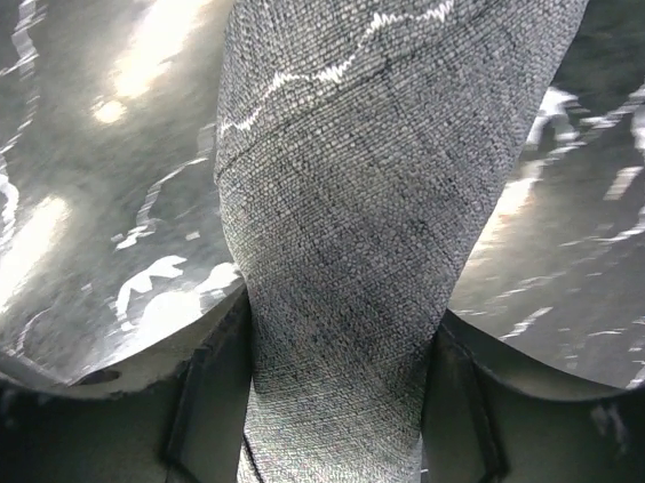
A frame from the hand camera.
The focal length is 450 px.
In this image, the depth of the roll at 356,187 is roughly 9.4 centimeters.
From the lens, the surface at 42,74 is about 12.6 centimeters away.
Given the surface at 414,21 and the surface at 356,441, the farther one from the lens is the surface at 356,441.
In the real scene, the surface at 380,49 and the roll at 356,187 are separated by 2.7 centimeters, point to point.
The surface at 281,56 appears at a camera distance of 8.9 centimeters.
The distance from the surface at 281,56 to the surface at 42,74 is 8.0 centimeters.
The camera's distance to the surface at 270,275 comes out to 10.8 centimeters.
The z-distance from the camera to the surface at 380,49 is 8.4 centimeters.
